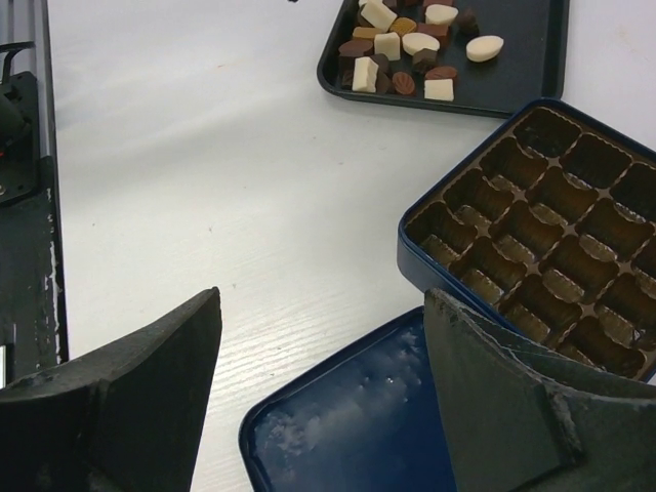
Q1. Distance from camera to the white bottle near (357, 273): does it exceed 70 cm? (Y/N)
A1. White bottle not found.

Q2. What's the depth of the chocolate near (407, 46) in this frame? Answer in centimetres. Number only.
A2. 46.8

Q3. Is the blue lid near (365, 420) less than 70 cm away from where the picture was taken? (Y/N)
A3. Y.

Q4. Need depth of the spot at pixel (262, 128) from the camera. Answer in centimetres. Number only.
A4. 46.3

